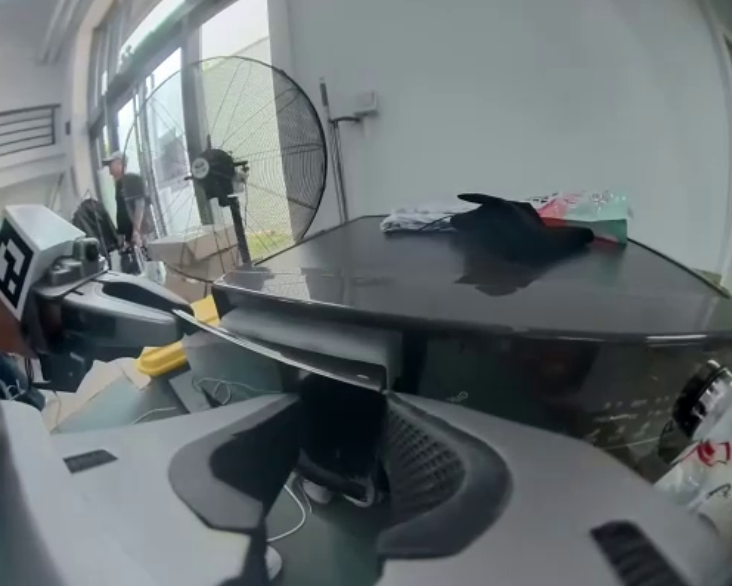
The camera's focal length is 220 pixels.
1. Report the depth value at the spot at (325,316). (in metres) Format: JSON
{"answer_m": 0.145}
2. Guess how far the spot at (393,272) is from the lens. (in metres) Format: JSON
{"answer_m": 0.179}
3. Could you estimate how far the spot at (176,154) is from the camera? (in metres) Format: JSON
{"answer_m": 1.281}
